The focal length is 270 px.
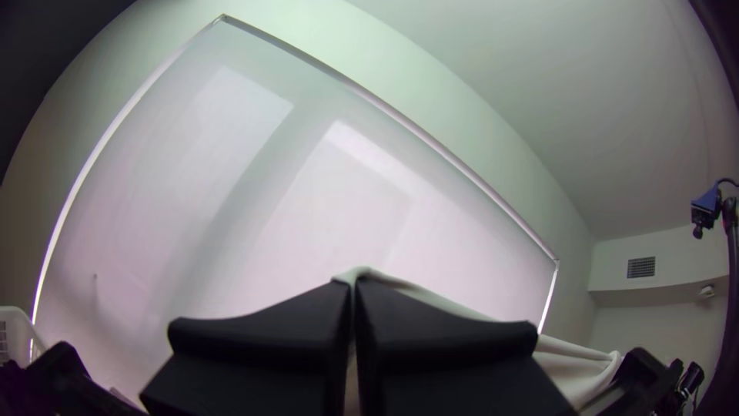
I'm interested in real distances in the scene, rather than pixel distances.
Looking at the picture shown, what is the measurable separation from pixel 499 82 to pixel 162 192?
1224 mm

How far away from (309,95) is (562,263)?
1.357m

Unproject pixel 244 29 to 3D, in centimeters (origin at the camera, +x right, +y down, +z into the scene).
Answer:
(-40.0, -68.7, 76.4)

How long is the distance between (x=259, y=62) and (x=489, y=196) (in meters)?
0.963

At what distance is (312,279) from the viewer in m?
0.690

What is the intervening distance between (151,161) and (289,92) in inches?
18.95

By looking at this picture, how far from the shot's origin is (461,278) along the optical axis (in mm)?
816

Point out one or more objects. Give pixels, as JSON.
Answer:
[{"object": "t-shirt", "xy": [439, 300]}]

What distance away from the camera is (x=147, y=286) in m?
0.549

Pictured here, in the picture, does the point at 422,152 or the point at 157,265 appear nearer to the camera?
the point at 157,265

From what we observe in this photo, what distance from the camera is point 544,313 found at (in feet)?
2.978

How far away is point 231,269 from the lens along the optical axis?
63.5 centimetres

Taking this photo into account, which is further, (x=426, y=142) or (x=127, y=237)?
(x=426, y=142)

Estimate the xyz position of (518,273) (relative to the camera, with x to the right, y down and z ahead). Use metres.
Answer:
(0.677, 0.244, 0.901)

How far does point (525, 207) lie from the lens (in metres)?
0.960

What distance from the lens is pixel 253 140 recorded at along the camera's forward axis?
71.1 cm

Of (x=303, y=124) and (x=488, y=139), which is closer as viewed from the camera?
(x=303, y=124)

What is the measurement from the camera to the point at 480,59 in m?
0.804
